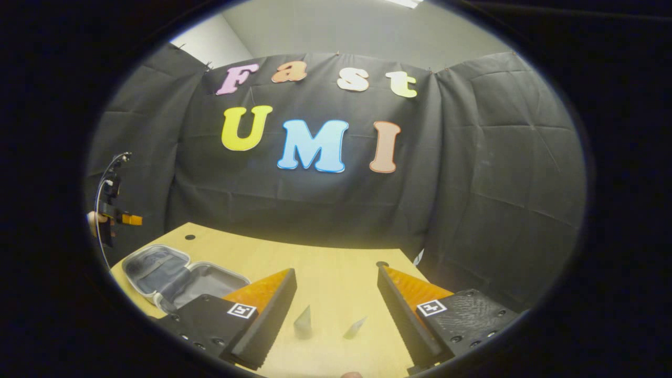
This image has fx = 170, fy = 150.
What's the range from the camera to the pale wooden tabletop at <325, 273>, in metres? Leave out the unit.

0.554

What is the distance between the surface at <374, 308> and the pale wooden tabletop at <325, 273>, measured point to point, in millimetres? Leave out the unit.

222

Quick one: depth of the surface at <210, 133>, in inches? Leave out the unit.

26.5

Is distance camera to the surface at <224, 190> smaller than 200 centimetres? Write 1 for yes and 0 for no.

1

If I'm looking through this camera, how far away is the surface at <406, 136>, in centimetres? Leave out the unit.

78.1

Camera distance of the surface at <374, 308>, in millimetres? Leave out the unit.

398

